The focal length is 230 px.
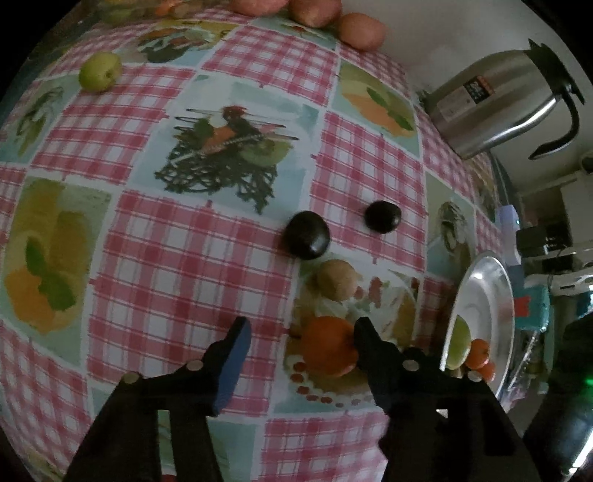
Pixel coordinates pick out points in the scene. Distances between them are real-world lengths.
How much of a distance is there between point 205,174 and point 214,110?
0.191 ft

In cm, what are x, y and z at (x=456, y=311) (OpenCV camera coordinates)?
(13.0, 4.2, 15.4)

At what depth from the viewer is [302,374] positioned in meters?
0.135

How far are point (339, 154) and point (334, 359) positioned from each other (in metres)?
0.149

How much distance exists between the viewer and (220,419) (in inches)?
4.37

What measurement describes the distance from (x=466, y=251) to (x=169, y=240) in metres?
0.297

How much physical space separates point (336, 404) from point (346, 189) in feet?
0.527

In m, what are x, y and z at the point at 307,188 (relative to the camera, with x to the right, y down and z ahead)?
(0.005, -0.051, 0.153)

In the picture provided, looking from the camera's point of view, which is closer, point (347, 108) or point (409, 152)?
point (347, 108)

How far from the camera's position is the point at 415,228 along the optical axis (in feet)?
0.621

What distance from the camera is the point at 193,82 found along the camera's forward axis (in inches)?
5.06

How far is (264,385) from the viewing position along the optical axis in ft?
0.410

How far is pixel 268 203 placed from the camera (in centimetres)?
14.1

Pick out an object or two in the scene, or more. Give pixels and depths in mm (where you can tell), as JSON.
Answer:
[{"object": "orange", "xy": [328, 347], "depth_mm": 117}, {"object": "steel kettle", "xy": [493, 108]}]

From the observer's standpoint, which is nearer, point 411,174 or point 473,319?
point 411,174

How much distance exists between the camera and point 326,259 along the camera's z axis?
0.497 ft

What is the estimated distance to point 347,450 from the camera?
0.449 feet

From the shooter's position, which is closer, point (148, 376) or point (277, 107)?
point (148, 376)
